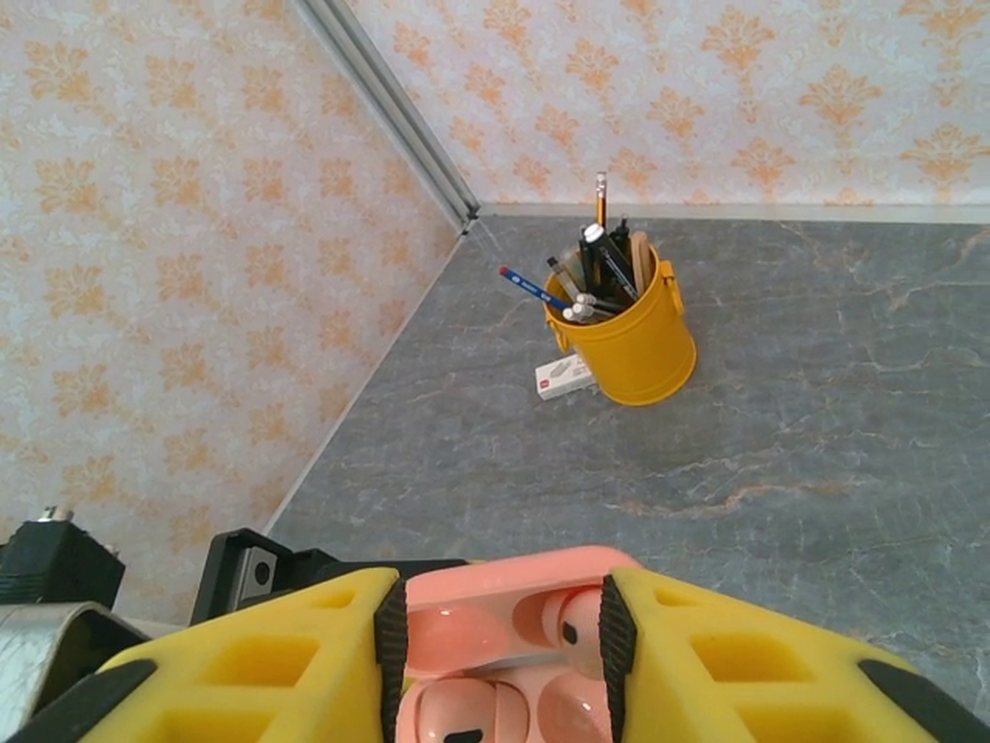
Prompt: Relative to the gripper's fingertips, which is closer, the earbud near (461,711) or the yellow cup near (641,355)?
Response: The earbud.

Prompt: If the gripper's fingertips can go 1 in, is the salmon-pink charging case near (503,661) too far away to reach in a straight line? (yes/no)
Response: Yes.

